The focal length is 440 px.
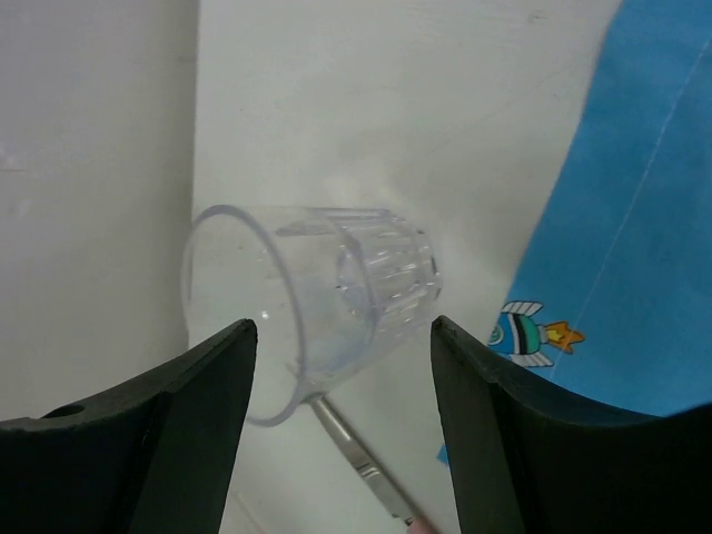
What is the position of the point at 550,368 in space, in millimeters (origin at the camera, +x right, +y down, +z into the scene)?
(74, 38, 169)

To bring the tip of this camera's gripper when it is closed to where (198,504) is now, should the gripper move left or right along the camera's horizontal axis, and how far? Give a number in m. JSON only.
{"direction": "left", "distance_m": 0.030}

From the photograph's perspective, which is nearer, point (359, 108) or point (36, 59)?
point (359, 108)

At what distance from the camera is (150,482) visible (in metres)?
0.07

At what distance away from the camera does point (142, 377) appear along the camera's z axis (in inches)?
3.76

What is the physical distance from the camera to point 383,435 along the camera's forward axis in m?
0.24

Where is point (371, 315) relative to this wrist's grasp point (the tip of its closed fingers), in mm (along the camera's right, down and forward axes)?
(10, -2, 15)

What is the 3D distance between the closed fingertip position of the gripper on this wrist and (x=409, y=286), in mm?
49

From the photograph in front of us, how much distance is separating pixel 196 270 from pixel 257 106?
0.14m

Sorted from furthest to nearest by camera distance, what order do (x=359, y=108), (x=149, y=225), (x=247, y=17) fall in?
1. (x=149, y=225)
2. (x=247, y=17)
3. (x=359, y=108)

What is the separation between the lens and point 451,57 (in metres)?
0.17

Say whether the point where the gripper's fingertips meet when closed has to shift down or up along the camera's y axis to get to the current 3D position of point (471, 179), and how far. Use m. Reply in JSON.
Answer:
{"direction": "up", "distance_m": 0.056}

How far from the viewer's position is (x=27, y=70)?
27.4 centimetres

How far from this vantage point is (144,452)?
73 millimetres

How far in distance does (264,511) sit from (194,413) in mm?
317

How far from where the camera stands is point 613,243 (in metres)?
0.14

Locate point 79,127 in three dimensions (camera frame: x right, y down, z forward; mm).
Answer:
(-196, -100, 305)

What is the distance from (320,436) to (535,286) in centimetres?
18.0

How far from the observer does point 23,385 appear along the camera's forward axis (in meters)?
0.36

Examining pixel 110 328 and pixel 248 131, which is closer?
pixel 248 131

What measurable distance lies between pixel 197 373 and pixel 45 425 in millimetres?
36

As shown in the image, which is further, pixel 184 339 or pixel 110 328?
pixel 184 339

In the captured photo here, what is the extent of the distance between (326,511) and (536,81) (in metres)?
0.28

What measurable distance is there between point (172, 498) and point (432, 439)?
15.7 cm

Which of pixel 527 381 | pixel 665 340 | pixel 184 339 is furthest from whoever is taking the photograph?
pixel 184 339

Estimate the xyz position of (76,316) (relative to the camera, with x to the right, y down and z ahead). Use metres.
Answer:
(-0.235, 0.038, 0.362)

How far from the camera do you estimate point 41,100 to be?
0.28 m
